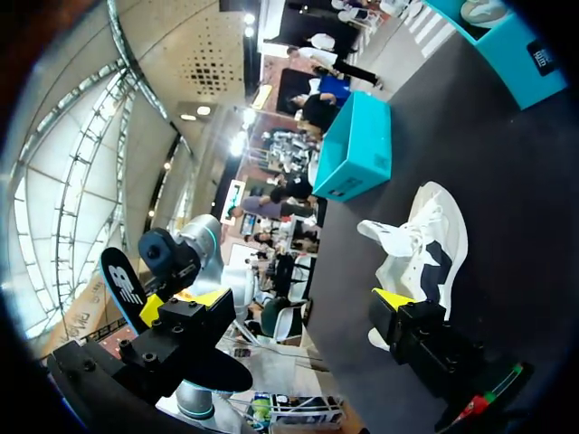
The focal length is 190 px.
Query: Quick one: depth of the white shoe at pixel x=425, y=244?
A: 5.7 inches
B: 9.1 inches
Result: B: 9.1 inches
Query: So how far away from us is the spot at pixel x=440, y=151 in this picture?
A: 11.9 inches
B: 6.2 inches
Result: A: 11.9 inches
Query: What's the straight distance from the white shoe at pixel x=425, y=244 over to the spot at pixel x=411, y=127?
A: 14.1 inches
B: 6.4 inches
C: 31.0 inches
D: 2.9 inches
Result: A: 14.1 inches
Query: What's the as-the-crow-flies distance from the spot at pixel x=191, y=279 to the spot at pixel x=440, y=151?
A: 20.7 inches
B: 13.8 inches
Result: A: 20.7 inches
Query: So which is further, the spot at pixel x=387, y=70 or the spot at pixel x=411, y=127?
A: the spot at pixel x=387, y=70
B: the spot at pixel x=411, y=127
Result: A: the spot at pixel x=387, y=70
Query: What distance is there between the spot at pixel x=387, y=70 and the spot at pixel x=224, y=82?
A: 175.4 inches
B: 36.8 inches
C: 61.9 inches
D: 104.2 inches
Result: A: 175.4 inches
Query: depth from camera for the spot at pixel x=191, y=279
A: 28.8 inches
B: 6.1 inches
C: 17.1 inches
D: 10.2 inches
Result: D: 10.2 inches
